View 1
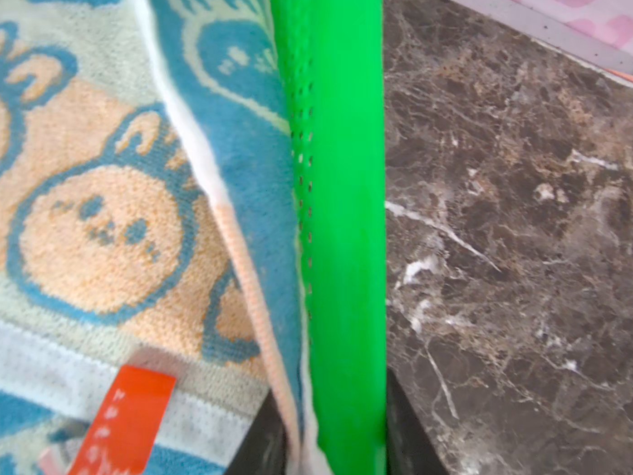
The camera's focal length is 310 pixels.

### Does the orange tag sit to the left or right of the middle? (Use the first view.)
left

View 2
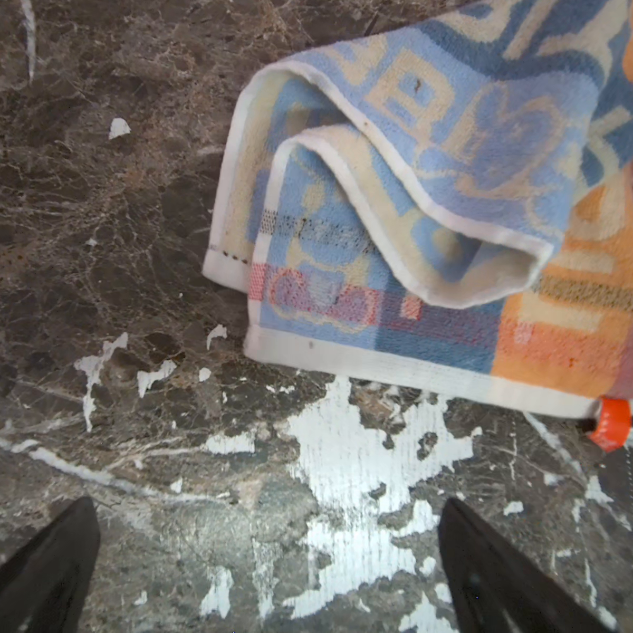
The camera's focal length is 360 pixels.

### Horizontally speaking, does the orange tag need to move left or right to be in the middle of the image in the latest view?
left

